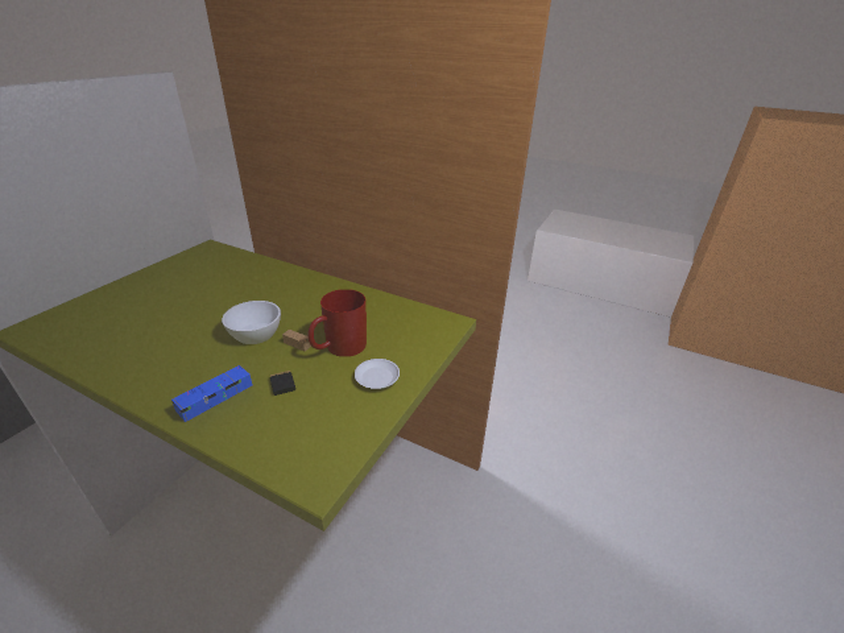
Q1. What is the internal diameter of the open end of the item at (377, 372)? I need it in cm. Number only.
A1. 7.4

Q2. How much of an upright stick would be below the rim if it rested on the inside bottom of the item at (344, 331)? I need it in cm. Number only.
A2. 9.5

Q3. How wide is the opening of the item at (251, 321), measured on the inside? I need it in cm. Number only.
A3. 9.9

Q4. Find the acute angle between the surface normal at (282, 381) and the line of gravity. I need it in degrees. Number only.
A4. 0

